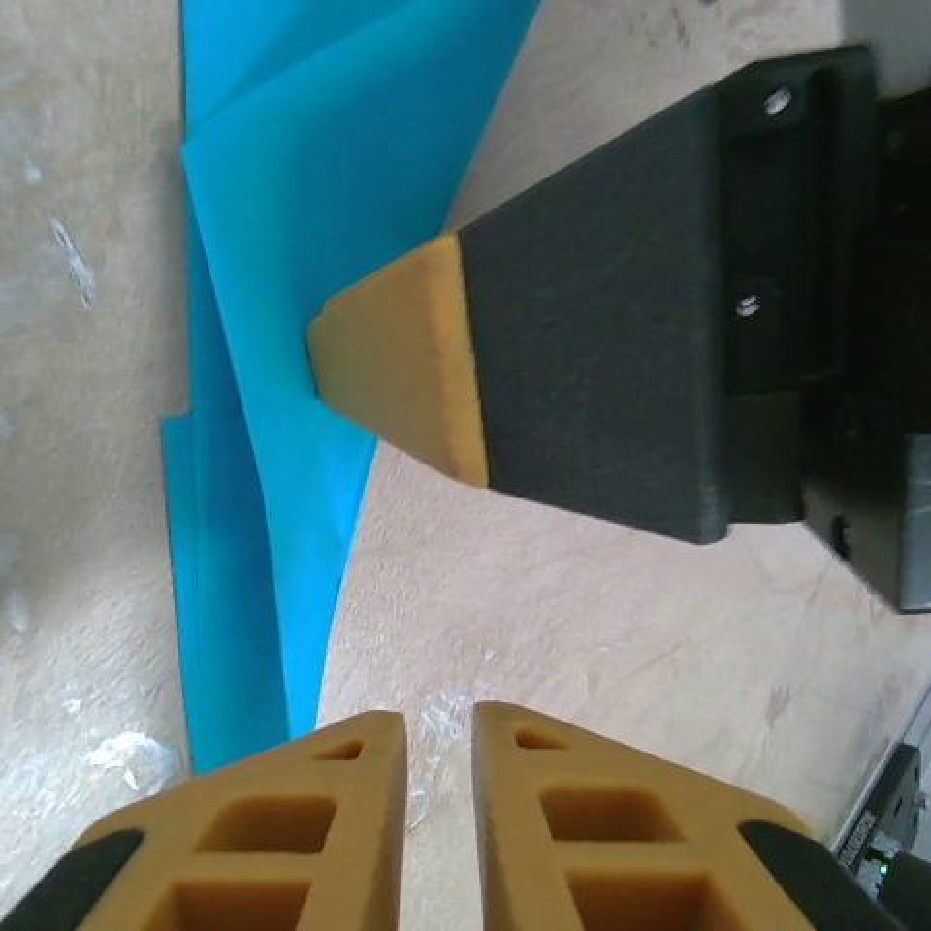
1. Is the gripper going to be short of the paper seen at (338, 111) even after moving 0.2 meters in the direction it points? Answer in JSON.
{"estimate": false}
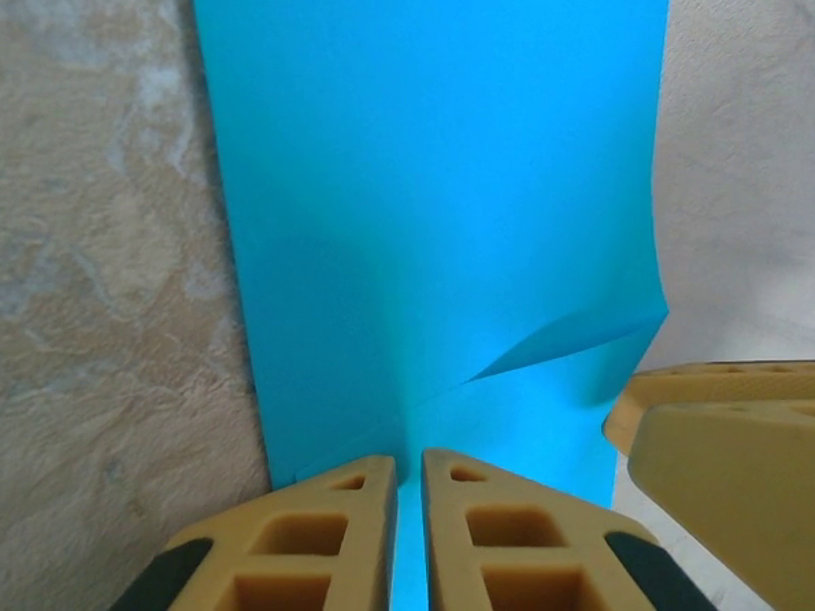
2. Is the gripper going to be short of the paper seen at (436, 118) even after moving 0.032 meters in the direction it points? Answer in JSON.
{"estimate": false}
